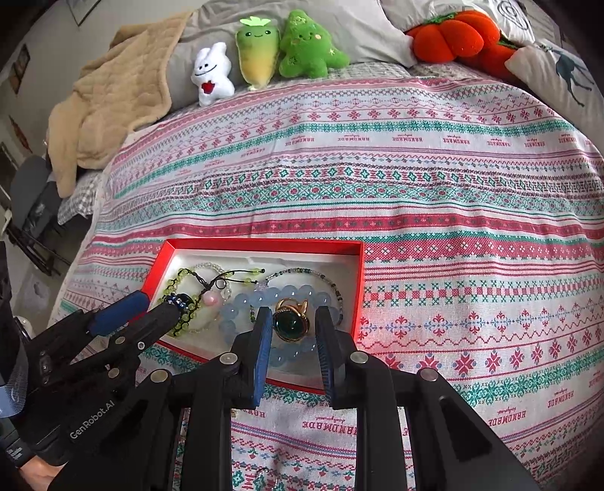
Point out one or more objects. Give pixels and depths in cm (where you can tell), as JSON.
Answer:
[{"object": "red box", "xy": [261, 244], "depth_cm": 17.1}, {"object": "green-stone ring", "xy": [291, 324]}]

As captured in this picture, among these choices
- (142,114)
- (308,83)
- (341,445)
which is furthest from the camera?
(142,114)

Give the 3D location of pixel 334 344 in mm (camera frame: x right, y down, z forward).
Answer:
(16, 36, 87)

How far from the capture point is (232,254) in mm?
185

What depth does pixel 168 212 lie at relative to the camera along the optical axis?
28.0 centimetres

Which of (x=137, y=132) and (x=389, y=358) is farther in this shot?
(x=137, y=132)

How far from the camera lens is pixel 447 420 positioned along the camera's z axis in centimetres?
4.7

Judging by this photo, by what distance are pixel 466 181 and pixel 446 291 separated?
13.8 centimetres

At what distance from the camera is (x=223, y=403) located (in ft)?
0.187

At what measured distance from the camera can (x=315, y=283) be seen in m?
0.154

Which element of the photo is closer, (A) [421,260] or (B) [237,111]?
(A) [421,260]

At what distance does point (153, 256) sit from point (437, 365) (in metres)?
0.314

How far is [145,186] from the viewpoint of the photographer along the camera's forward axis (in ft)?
1.252

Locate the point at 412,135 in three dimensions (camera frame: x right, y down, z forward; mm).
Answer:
(153, -156, 246)

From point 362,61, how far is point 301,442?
77.6 cm

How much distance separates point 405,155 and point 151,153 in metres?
0.513

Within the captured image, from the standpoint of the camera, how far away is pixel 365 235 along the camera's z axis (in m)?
0.203

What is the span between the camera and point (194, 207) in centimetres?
27.3
